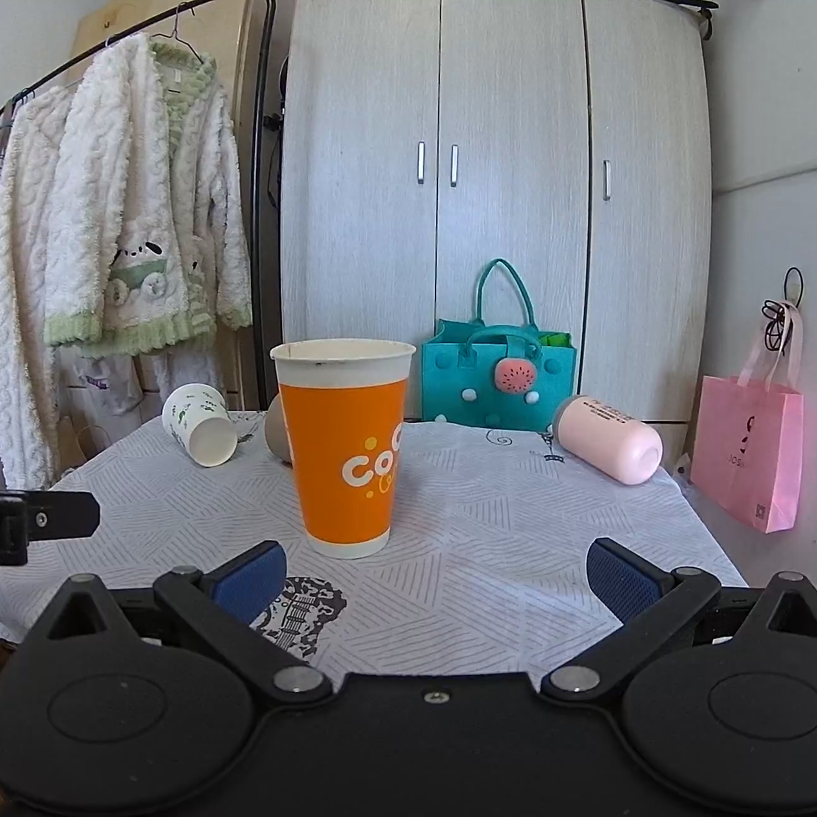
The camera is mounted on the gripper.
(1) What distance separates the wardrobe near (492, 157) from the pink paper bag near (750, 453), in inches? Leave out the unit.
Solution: 32.7
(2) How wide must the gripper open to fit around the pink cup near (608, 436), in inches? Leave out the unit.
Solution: 2.3
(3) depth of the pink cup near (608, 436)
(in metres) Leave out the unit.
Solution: 0.421
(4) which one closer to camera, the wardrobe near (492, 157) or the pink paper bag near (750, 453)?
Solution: pink paper bag
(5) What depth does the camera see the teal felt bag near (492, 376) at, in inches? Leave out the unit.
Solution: 34.5
